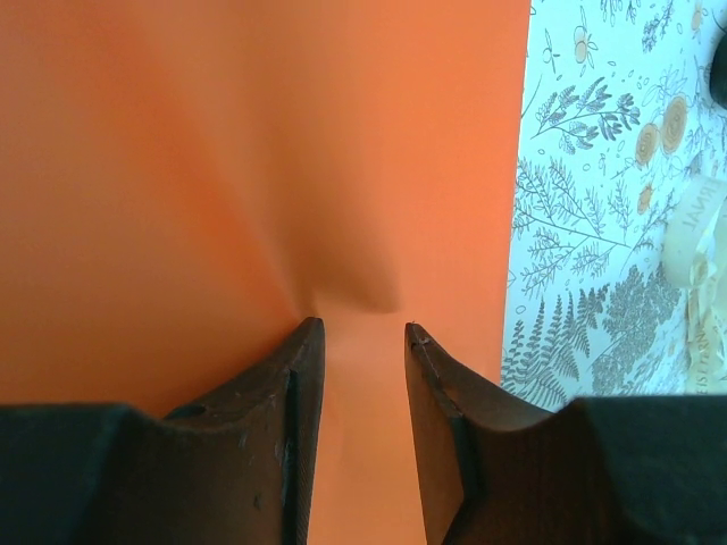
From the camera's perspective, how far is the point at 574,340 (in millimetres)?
292

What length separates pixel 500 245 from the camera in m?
0.202

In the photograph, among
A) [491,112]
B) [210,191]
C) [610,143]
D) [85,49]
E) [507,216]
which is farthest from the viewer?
[610,143]

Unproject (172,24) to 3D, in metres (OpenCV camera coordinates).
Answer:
(-0.044, -0.058, 0.103)

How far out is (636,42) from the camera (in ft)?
0.829

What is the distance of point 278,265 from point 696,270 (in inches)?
16.67

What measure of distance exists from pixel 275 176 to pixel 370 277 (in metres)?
0.051

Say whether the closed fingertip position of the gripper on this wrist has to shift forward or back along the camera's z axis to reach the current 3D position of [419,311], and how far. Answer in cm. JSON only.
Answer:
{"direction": "forward", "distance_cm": 2.8}

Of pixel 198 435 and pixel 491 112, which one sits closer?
pixel 198 435

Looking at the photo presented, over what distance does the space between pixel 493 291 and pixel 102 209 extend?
0.531 feet

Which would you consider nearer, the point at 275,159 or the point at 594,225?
the point at 275,159

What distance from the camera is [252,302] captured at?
133 millimetres

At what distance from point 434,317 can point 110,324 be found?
11.9 cm

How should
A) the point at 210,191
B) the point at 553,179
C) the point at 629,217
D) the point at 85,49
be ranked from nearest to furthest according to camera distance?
the point at 85,49
the point at 210,191
the point at 553,179
the point at 629,217

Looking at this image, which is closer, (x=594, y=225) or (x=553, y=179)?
(x=553, y=179)

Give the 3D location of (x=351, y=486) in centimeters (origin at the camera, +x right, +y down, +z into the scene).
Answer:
(-0.3, 8.7, 18.0)

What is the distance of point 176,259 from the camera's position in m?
0.117

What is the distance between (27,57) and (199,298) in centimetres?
6.5

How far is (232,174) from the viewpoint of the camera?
4.72 inches

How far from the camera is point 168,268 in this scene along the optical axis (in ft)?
0.380

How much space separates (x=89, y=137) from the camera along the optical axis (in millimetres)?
98

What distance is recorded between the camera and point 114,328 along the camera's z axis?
11.1 cm

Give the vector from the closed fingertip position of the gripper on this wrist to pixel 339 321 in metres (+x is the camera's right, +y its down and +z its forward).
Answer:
(-0.008, -0.002, 0.005)

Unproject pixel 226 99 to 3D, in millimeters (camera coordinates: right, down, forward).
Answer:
(-34, -45, 114)

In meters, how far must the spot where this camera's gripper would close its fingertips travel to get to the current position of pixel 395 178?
0.053

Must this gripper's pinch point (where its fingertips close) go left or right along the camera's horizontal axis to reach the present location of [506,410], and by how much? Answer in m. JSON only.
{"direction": "right", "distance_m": 0.023}

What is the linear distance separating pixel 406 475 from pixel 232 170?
15.2 cm
